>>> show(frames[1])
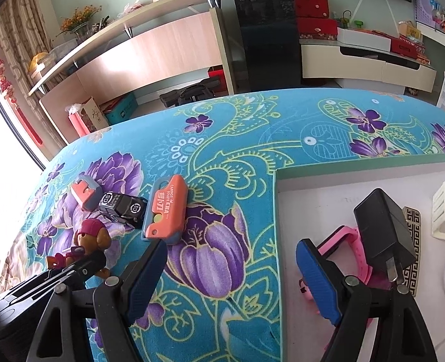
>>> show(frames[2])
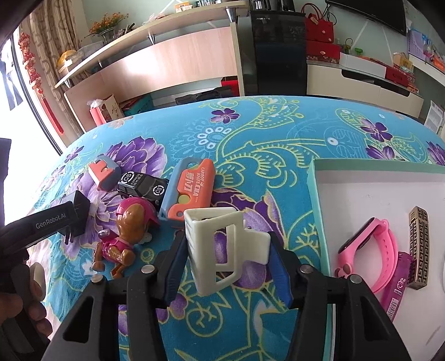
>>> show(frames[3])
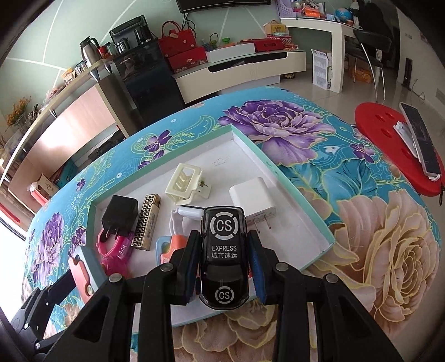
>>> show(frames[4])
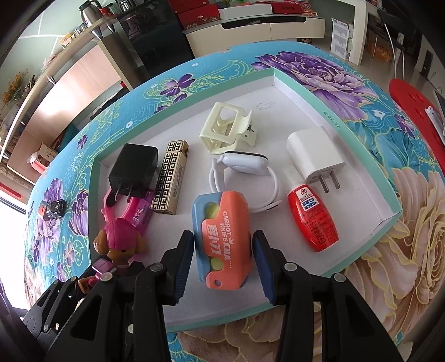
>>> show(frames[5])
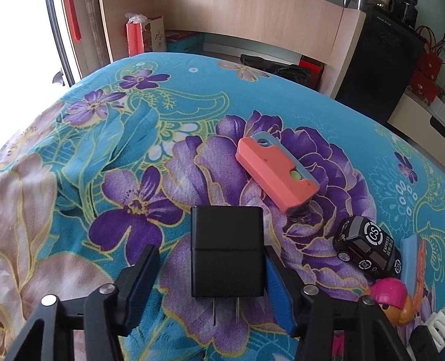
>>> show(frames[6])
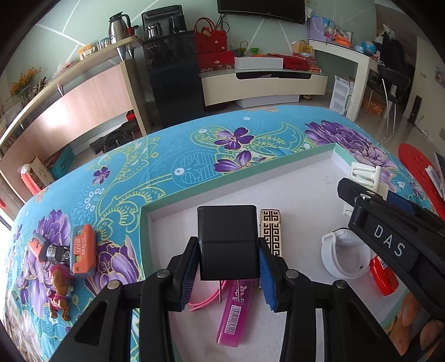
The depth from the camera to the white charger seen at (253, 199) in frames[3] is 17 cm.
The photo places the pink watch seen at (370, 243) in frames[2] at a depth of 10 cm.
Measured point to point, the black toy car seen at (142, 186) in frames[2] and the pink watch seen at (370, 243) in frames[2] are 21 cm apart.
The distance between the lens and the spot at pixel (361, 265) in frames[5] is 12 cm.
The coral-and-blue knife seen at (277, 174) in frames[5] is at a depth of 15 cm.
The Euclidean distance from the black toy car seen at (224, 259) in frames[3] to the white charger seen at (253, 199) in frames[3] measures 9 cm.
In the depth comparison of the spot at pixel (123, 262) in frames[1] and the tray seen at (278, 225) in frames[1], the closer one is the tray seen at (278, 225) in frames[1].
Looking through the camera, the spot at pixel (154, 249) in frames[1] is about 10 cm away.
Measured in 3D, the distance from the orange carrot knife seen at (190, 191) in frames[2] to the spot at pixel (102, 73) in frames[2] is 170 cm.
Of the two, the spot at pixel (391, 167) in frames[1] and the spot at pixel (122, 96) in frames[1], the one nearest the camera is the spot at pixel (391, 167) in frames[1].
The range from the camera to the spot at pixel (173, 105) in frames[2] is 145 cm.
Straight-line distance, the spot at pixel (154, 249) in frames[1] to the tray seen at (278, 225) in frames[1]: 9 cm.
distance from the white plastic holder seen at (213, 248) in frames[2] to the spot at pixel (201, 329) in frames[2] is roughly 7 cm
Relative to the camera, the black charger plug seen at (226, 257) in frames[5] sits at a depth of 10 cm.
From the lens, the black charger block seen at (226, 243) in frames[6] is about 10 cm away.
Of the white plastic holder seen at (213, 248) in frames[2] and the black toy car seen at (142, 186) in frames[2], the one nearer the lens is the white plastic holder.
